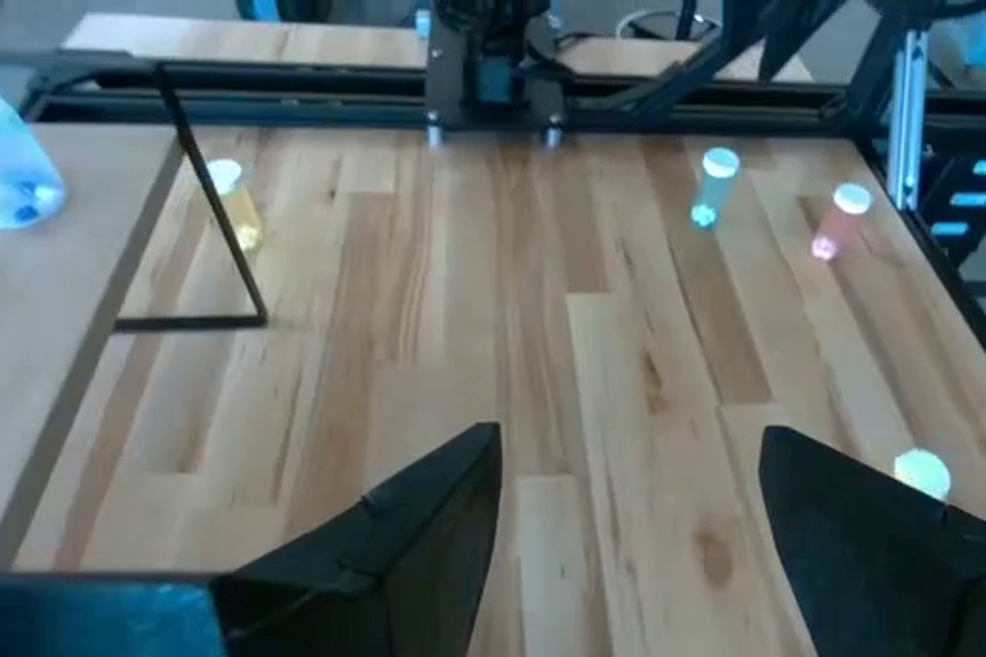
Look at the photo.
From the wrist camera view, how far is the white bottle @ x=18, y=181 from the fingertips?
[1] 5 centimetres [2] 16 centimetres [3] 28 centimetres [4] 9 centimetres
3
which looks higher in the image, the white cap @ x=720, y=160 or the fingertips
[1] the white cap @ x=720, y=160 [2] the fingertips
1
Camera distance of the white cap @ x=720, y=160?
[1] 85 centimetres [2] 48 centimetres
2
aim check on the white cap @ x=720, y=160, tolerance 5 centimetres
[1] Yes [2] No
2
